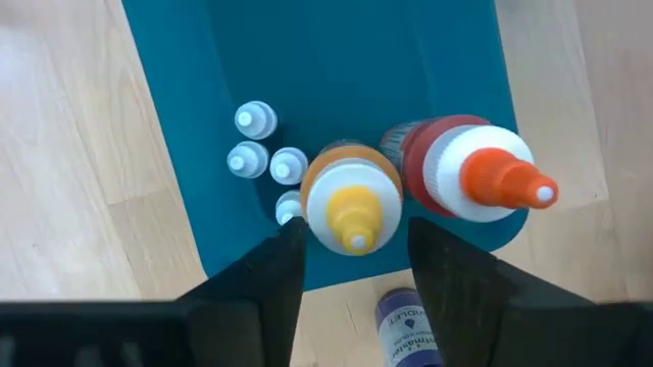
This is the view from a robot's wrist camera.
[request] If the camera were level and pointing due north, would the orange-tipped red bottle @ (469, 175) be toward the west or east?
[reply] East.
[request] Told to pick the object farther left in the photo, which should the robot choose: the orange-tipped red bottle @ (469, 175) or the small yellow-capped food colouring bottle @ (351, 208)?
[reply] The small yellow-capped food colouring bottle.
